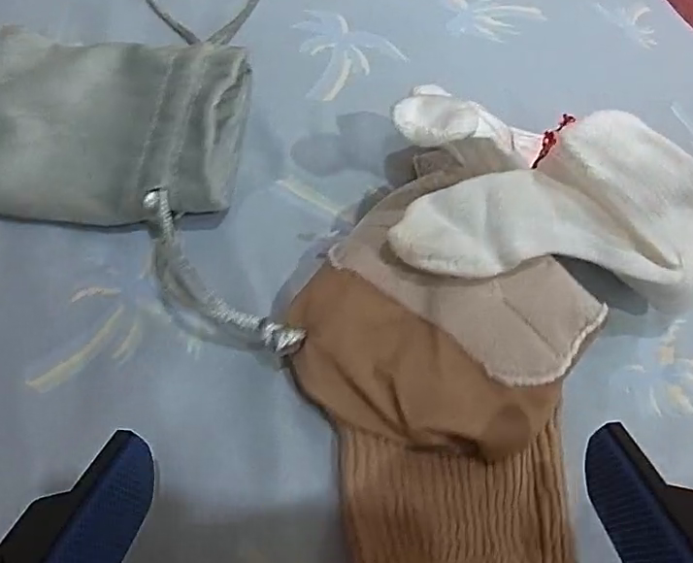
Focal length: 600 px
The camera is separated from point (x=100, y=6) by 199 mm.
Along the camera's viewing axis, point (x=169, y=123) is 162 mm out.
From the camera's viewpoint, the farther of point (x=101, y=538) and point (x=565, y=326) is point (x=565, y=326).
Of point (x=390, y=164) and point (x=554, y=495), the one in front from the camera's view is point (x=554, y=495).
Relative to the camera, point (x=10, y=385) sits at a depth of 126 mm.
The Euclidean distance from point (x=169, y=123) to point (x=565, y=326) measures 120 mm.
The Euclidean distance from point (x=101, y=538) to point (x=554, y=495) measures 100 mm.
